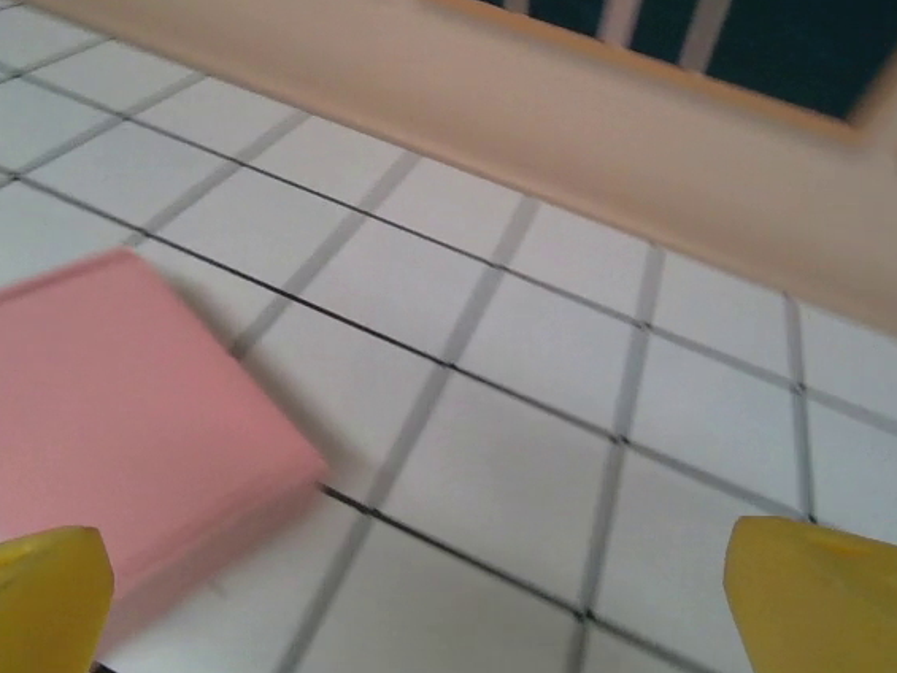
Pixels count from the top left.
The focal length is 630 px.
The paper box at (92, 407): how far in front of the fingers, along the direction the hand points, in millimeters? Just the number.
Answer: 140
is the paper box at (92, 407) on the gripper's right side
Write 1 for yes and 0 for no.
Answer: 0
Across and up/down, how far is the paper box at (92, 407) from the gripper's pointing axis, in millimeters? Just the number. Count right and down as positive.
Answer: -125, 68
